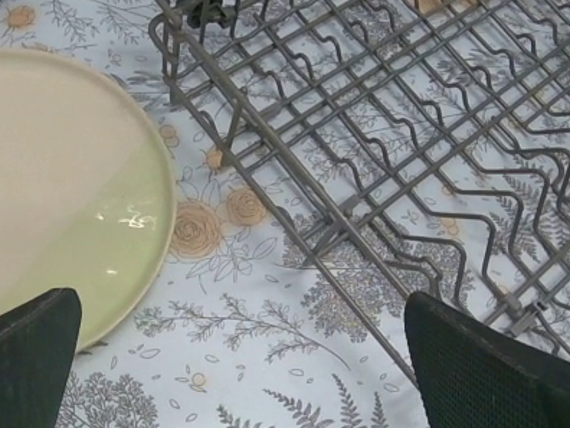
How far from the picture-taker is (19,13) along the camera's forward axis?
0.386 metres

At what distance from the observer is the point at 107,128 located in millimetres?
359

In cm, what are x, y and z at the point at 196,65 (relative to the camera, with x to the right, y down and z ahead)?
(-6.2, -10.3, 39.2)

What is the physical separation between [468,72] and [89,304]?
0.330 metres

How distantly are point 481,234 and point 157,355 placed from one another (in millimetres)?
235

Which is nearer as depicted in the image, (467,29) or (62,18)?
(62,18)

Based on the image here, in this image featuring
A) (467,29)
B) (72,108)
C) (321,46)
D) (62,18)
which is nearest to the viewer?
(72,108)

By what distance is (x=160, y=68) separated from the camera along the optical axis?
1.297ft

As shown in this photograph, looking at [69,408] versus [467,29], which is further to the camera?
[467,29]

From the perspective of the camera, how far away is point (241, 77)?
40.4 centimetres

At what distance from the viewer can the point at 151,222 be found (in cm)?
34.2

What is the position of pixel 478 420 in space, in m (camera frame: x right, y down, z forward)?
(0.035, 0.038, 0.104)

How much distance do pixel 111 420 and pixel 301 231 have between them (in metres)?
0.163

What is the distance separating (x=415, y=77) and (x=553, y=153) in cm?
12.0

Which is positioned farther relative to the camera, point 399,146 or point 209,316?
point 399,146

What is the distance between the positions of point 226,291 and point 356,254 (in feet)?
0.295

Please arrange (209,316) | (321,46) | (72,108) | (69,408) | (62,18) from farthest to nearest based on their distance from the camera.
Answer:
1. (321,46)
2. (62,18)
3. (72,108)
4. (209,316)
5. (69,408)

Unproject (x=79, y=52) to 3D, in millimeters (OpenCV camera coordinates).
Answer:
(-142, -112, 385)

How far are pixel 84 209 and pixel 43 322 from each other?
0.744 ft

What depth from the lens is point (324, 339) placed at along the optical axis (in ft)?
1.139

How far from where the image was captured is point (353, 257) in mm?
372

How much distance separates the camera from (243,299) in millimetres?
345

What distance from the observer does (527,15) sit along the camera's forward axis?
49.2 cm
